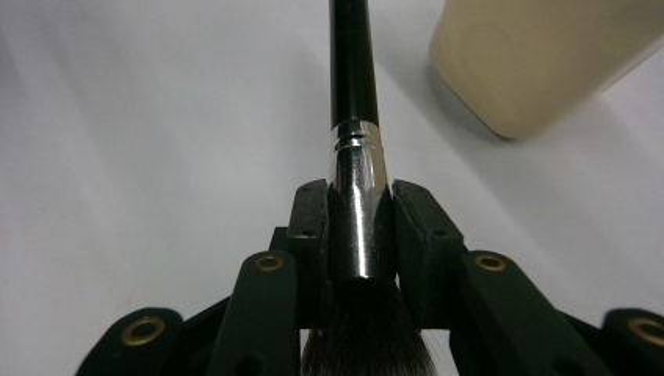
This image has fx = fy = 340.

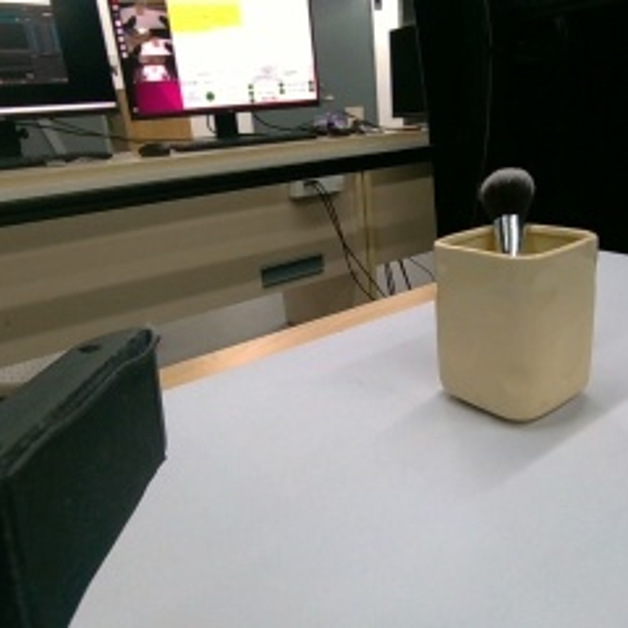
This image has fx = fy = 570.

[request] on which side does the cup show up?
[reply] right
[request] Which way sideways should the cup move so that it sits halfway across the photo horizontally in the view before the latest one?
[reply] left
